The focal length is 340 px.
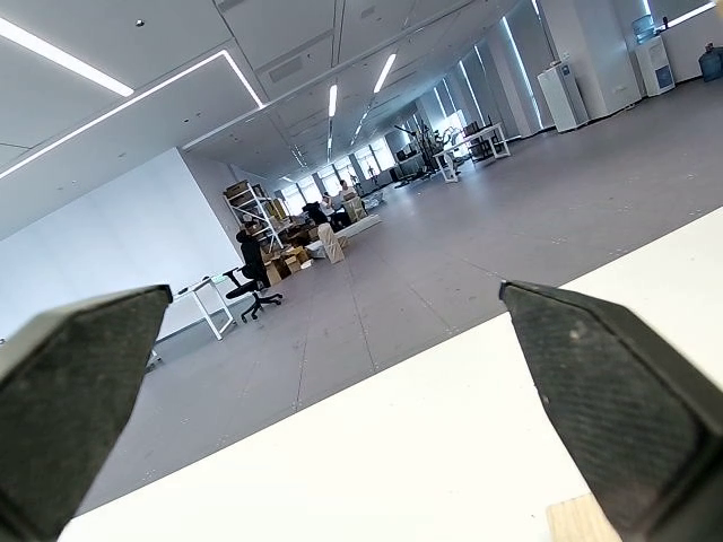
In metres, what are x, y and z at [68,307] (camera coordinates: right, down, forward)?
(-0.055, 0.004, 0.065)

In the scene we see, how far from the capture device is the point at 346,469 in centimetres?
34.3

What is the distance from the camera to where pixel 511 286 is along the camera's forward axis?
90 millimetres

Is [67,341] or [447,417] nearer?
[67,341]

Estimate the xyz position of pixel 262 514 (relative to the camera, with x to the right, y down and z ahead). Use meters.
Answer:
(-0.096, 0.224, 0.336)

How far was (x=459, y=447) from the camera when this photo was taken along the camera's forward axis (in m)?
0.303

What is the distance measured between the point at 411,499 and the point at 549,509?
0.102 metres

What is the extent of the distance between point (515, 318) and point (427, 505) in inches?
9.44

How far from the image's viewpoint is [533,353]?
82 mm

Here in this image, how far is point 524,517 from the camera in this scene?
0.223 meters

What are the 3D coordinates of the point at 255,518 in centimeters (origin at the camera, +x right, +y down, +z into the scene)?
(-10.1, 22.7, 33.3)

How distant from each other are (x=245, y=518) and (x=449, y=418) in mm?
224

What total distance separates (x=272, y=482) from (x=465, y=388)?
23.3 centimetres

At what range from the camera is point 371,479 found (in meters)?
0.315

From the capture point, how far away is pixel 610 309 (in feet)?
0.206

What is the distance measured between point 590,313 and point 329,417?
1.360 feet

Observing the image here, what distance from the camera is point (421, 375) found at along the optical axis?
0.424 m

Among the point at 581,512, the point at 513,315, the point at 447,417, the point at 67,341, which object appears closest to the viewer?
the point at 67,341

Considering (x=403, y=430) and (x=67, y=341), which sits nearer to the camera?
(x=67, y=341)

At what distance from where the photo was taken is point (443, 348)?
457 millimetres

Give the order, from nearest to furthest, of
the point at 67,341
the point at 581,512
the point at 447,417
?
the point at 67,341 → the point at 581,512 → the point at 447,417

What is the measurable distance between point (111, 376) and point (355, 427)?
35.7 cm

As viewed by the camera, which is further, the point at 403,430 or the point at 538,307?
the point at 403,430
